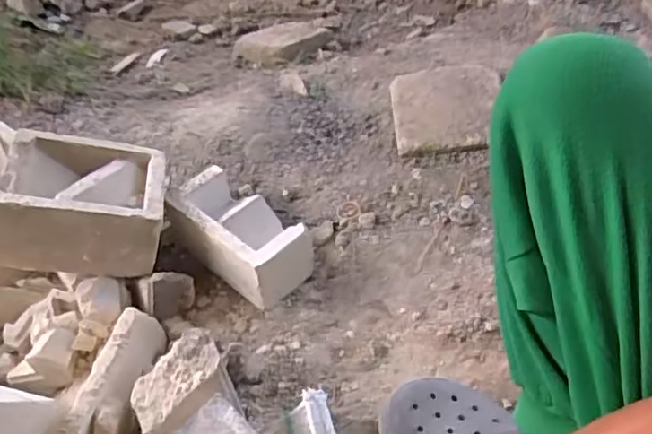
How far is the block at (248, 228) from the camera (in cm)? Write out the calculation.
Endpoints: (171, 189), (295, 289)
Actual span ~ 23.1 cm
Apparent span = sqrt((295 - 171)**2 + (289 - 189)**2) = 159 px
Focal length ~ 600 px
Distance from the camera = focal length * actual span / apparent span = 600 * 23.1 / 159 = 87.2 cm
